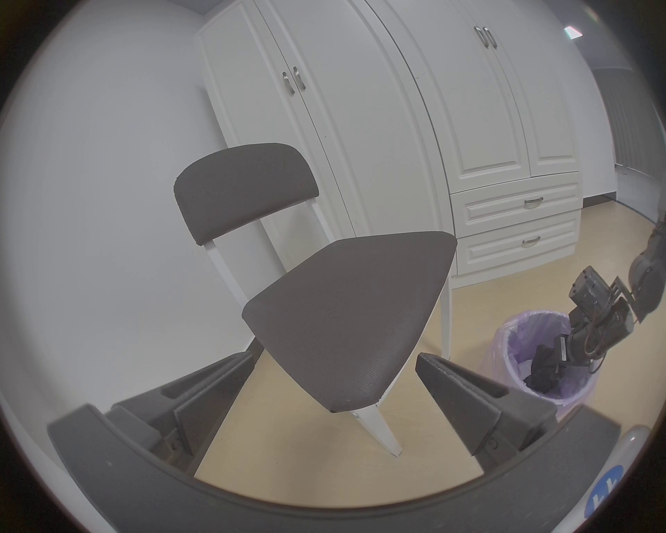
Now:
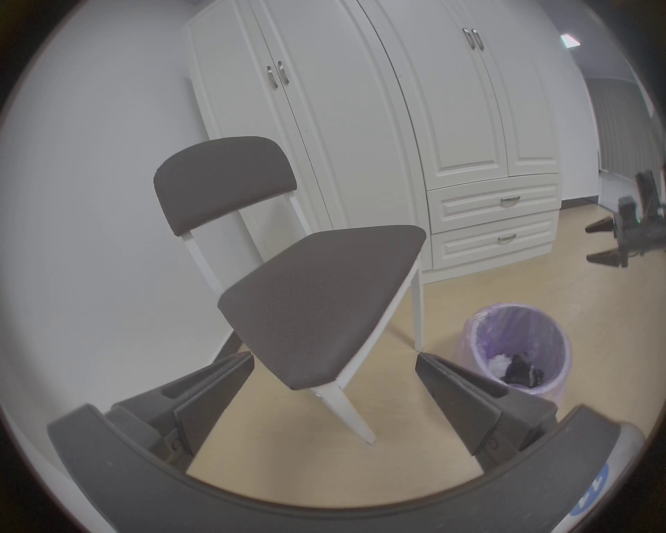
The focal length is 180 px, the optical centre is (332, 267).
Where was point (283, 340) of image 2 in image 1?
[319, 359]
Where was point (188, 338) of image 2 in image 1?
[209, 346]
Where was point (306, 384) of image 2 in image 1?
[347, 407]
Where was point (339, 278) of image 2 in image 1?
[372, 290]
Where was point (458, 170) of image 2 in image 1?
[480, 172]
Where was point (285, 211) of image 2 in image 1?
[306, 218]
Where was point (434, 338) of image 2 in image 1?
[461, 346]
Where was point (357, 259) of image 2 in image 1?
[390, 269]
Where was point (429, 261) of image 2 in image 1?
[455, 266]
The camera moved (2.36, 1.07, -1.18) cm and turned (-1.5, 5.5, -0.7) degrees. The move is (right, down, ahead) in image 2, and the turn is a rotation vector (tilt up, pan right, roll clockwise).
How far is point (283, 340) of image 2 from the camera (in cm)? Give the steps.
In image 1: (319, 359)
Lens distortion: too large to triangulate
Depth by eye: about 19.4 cm
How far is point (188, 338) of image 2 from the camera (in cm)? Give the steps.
In image 1: (209, 346)
Lens distortion: too large to triangulate
Depth by eye: about 60.0 cm
